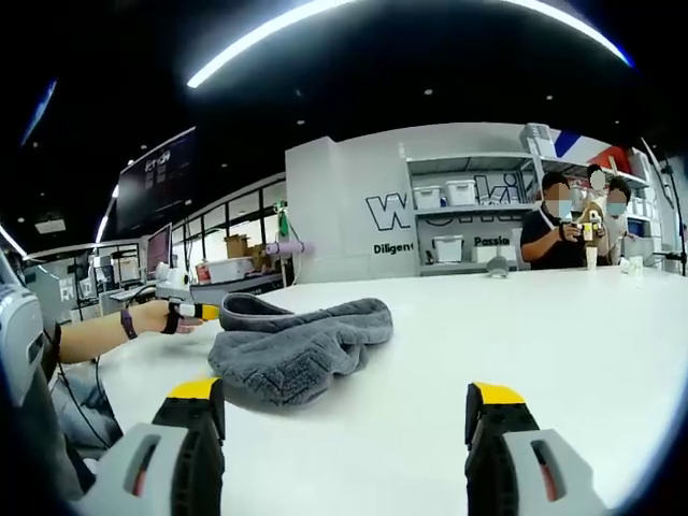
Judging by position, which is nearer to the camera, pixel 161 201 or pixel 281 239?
pixel 161 201

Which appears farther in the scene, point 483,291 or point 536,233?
point 536,233

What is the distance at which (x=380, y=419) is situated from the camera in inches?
7.23

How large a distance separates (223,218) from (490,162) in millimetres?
4887

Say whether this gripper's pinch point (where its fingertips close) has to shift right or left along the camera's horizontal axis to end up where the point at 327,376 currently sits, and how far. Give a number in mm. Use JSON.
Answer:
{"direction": "left", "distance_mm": 30}

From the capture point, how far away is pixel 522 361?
21.7 centimetres

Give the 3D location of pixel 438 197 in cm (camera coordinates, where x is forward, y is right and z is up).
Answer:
(206.6, 93.1, 79.5)

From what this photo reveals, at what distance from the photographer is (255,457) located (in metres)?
0.134

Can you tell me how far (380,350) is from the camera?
13.70 inches

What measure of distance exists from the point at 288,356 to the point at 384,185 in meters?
2.899

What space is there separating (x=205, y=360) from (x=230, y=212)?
465.8 cm

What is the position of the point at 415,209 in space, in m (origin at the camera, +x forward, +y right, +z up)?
(2.214, 0.722, 0.694)

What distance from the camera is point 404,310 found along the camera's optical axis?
0.573 m

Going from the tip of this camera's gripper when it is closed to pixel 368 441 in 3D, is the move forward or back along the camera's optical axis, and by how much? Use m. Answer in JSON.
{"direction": "forward", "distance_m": 0.029}

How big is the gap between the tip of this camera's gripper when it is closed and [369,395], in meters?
0.130

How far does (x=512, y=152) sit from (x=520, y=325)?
3.121m

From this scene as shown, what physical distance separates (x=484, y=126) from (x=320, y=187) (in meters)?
2.498

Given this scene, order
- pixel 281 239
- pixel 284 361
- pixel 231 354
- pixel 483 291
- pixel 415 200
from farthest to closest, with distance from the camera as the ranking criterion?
pixel 281 239, pixel 415 200, pixel 483 291, pixel 231 354, pixel 284 361

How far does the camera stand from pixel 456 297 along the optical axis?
0.628 m

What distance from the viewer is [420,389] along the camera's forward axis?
22.4 centimetres

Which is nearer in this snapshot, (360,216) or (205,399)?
(205,399)

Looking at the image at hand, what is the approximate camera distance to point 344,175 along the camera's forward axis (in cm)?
292.3

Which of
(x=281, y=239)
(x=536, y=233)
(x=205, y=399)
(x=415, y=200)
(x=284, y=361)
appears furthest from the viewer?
(x=281, y=239)

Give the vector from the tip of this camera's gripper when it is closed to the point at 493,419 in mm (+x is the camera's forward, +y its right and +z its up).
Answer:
(-66, 47, -2)

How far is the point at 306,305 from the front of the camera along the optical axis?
2.479ft

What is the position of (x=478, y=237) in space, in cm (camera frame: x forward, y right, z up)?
(242.7, 163.8, 47.7)
